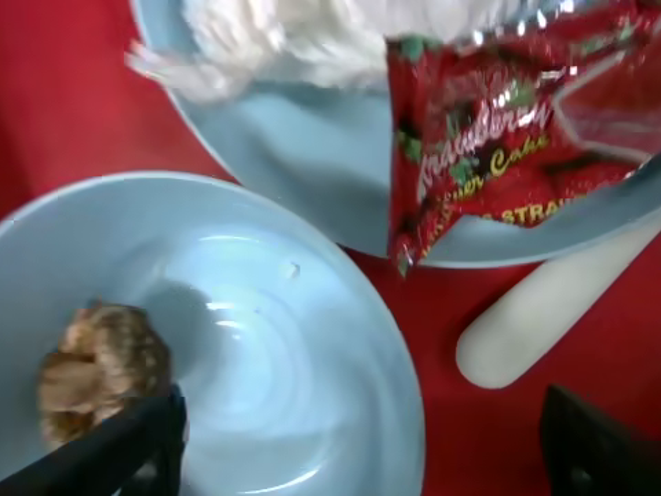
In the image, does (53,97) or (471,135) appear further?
(53,97)

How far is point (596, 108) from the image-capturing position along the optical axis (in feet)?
0.363

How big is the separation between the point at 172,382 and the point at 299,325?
0.150 ft

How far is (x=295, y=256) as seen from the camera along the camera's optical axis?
0.137 m

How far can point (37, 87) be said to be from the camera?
15.8 centimetres

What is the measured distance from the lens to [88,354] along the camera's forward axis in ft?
0.427

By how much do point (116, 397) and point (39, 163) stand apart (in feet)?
0.287

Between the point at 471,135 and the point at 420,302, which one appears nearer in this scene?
the point at 471,135

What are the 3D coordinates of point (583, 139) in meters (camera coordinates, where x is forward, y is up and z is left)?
(0.109, 0.028, -0.065)

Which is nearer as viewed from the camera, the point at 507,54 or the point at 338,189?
the point at 507,54

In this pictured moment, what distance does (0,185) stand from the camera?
155 mm

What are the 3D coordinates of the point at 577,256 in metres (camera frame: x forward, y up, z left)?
(0.129, -0.003, -0.075)

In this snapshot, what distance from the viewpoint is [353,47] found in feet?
0.403

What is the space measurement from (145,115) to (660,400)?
0.191 meters

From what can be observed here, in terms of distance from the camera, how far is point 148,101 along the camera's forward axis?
0.501ft

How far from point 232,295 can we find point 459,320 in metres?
0.074

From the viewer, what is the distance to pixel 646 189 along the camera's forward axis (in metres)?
0.115

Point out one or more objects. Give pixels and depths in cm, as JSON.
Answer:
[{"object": "red wrapper", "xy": [530, 112], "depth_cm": 11.4}, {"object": "pale blue-green bowl", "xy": [223, 343], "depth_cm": 15.0}]
